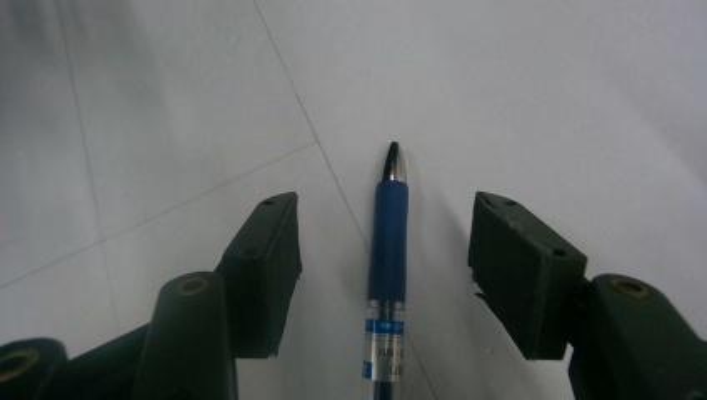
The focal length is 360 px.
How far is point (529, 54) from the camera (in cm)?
13.7
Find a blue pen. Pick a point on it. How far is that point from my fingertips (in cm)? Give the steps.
Where the fingertips would meet: at (381, 220), depth ≈ 11.2 cm
Blue pen: at (386, 272), depth ≈ 11.0 cm
Forward = object depth − fingertip depth = 11.0 − 11.2 = -0.2 cm
Right of the fingertips ≈ 0.1 cm
Down from the fingertips ≈ 1.6 cm
Distance = √(forward² + right² + down²) = √((-0.2)² + 0.1² + 1.6²) = 1.6 cm
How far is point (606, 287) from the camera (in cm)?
6.5
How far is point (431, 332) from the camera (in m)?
0.112
